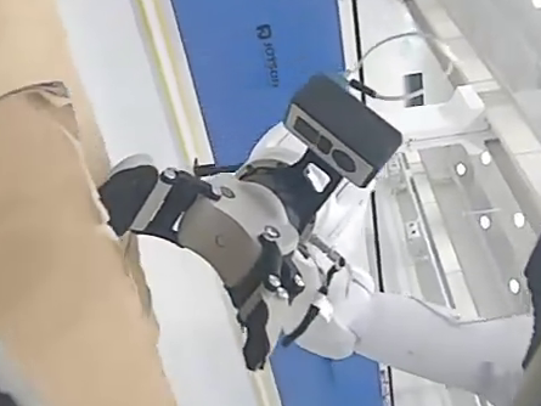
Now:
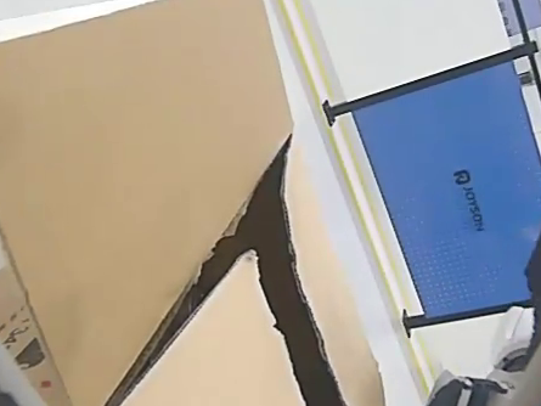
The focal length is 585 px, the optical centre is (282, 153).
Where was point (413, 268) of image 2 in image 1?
[209, 120]
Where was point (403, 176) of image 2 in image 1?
[203, 26]
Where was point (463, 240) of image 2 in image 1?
[257, 95]
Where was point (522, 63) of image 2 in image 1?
out of view
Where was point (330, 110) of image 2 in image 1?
out of view
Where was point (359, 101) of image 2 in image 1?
out of view
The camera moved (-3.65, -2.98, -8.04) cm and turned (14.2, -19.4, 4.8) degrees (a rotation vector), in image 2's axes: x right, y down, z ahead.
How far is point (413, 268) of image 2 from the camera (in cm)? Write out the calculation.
Match in image 1: (209, 120)
Lens distortion: small
With the camera's turn undone = (209, 120) rotated by (-14.2, 19.4, -4.8) degrees = (414, 266)
Parallax in y = 266 − 268 = -2 px, too small to triangulate
Estimated depth ≈ 354.5 cm
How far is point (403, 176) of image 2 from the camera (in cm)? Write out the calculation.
Match in image 1: (203, 26)
Lens distortion: small
With the camera's turn undone = (203, 26) rotated by (-14.2, 19.4, -4.8) degrees = (399, 172)
Parallax in x = 399 − 403 = -4 px, too small to triangulate
Estimated depth ≈ 336.1 cm
